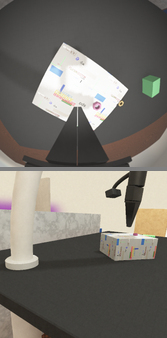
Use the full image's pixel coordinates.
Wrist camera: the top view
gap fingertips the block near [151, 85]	26.7 centimeters
